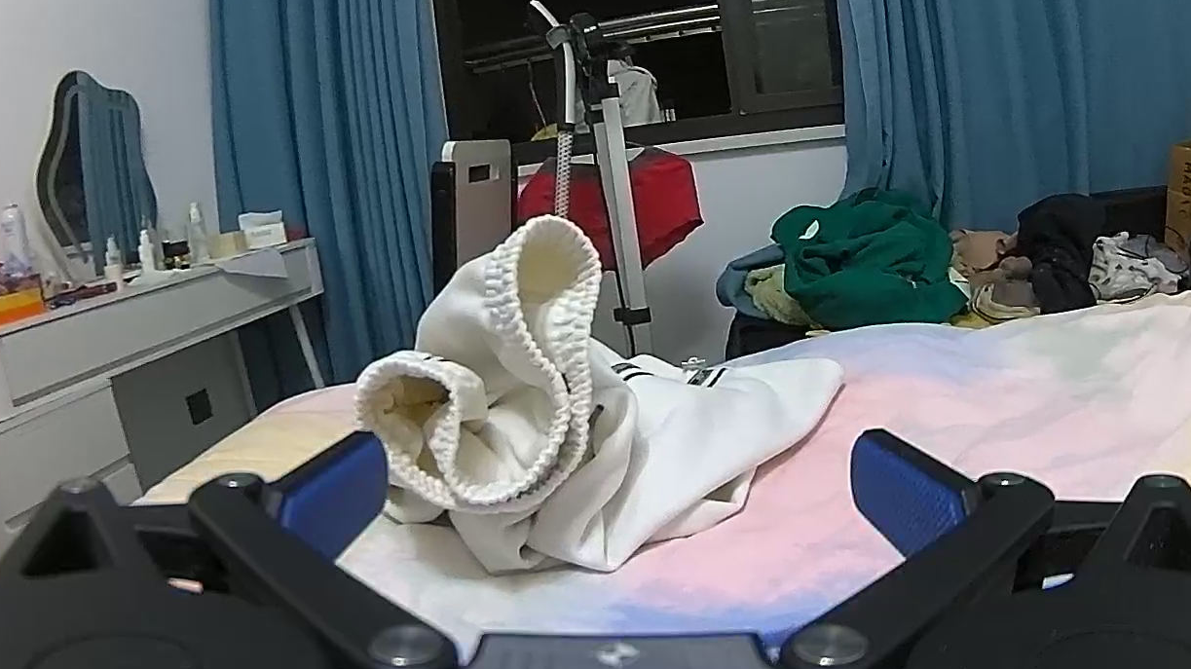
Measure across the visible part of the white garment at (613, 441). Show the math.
True span ≈ 26.7 cm
Edges: (417, 338), (739, 508)
Span in pixels = √((739 − 417)² + (508 − 338)²) = 364 px
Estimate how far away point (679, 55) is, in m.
2.14
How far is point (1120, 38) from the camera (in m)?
1.57
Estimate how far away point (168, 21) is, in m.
1.87
